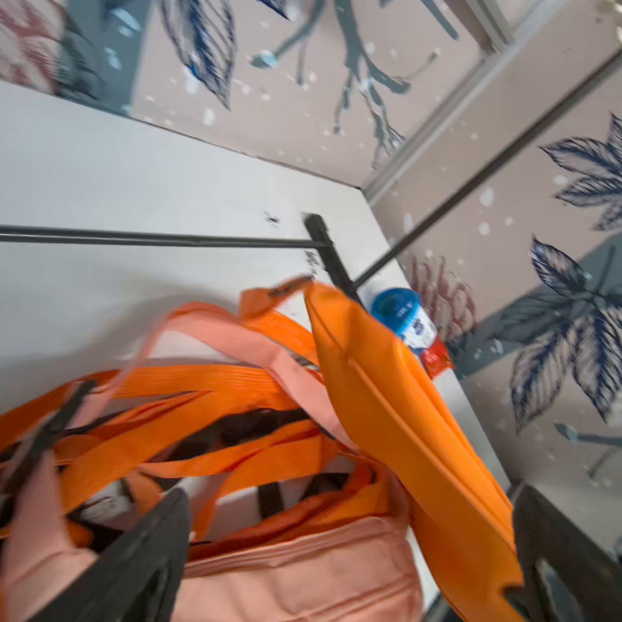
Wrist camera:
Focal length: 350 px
<question>How far is the bag located at <322, 562> from my fingertips in mm? Reply in plain English.</question>
<answer>Looks like 248mm.</answer>
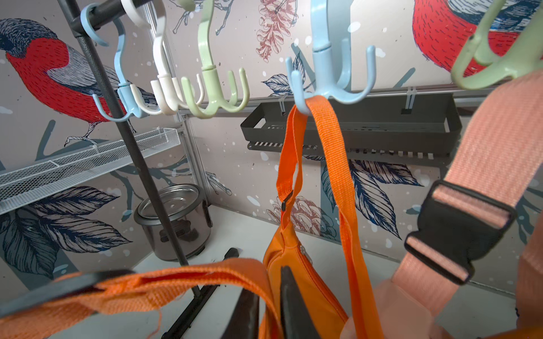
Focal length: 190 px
<question>How far is the blue hook located at <123, 91> from my fingertips in mm? Reply in plain English.</question>
<answer>Looks like 303mm.</answer>
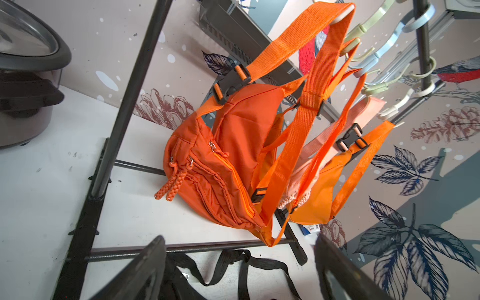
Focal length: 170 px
<question>How far is the strap located at <322, 13> from my fingertips in mm? Reply in plain English.</question>
<answer>Looks like 292mm.</answer>
